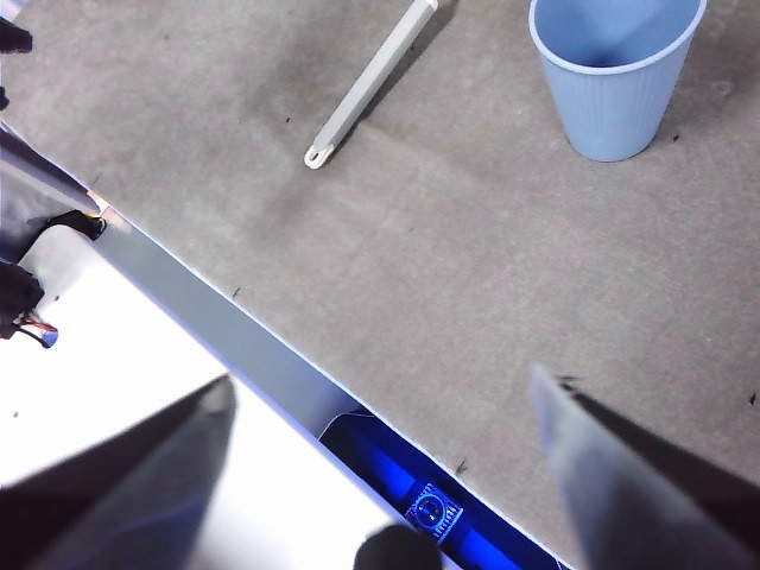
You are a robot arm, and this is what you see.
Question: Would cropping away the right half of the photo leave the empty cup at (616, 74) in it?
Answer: no

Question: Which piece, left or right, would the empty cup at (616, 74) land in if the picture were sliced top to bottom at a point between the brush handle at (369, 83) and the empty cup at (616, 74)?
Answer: right

